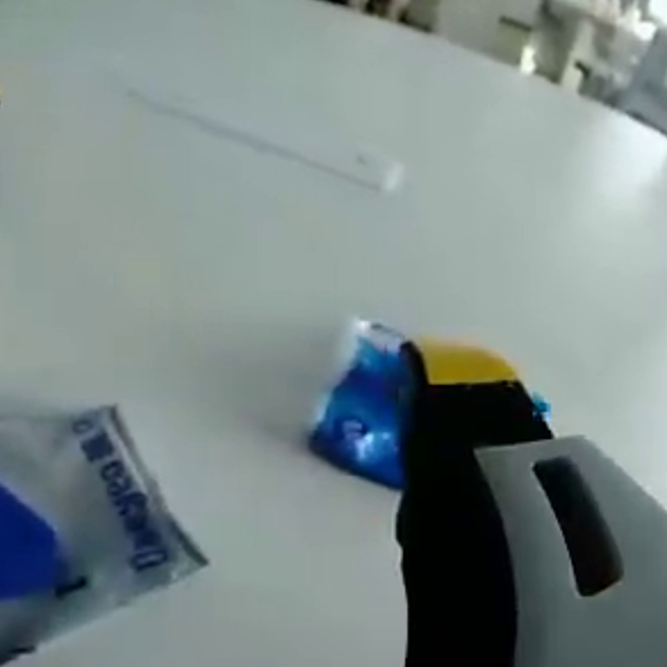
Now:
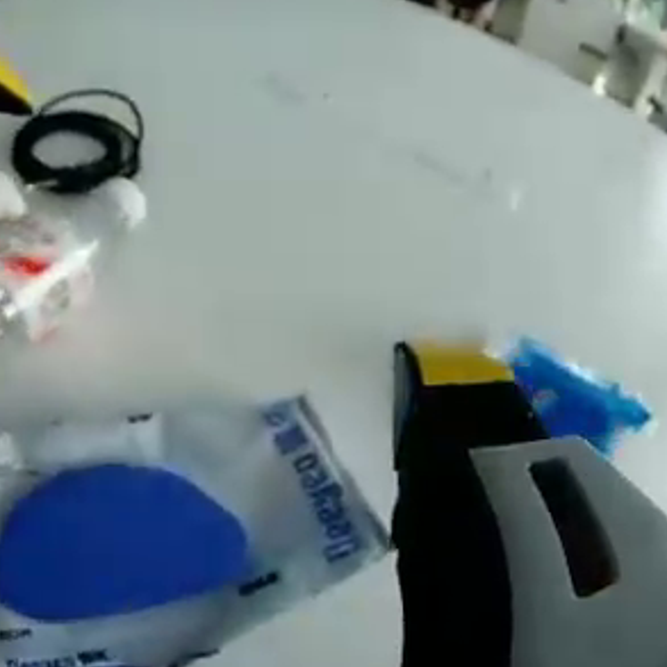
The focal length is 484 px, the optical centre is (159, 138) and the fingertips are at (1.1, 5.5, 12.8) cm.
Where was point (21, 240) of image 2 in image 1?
out of view
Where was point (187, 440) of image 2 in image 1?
[1, 446]
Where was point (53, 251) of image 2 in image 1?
out of view
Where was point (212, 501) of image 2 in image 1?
[25, 507]
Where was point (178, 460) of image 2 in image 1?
out of view
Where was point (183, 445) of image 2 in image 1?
out of view
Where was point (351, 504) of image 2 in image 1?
[155, 513]
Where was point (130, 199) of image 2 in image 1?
out of view
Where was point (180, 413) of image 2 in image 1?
out of view
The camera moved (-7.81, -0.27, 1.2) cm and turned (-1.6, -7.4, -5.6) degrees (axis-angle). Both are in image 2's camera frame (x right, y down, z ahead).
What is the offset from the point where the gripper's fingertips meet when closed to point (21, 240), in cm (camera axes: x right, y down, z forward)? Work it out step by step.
In image 1: out of view, so can't triangulate
Depth by eye ≈ 24.1 cm
Right of the camera ≈ -7.2 cm
Down from the camera ≈ 5.3 cm
From the fingertips = (right, down, depth) − fingertips = (-7.2, 5.3, 24.1) − (1.1, 5.5, 12.8) = (-8.3, -0.2, 11.3) cm
Would closing now pinch that exact spot? no
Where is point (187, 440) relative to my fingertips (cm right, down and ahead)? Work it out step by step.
In image 1: (1, 446)
Lens distortion: too large to triangulate
Depth by eye ≈ 19.3 cm
Right of the camera ≈ 1.3 cm
Down from the camera ≈ 14.0 cm
From the fingertips = (right, down, depth) − fingertips = (1.3, 14.0, 19.3) − (1.1, 5.5, 12.8) = (0.2, 8.5, 6.5) cm
Would closing now pinch that exact spot? no
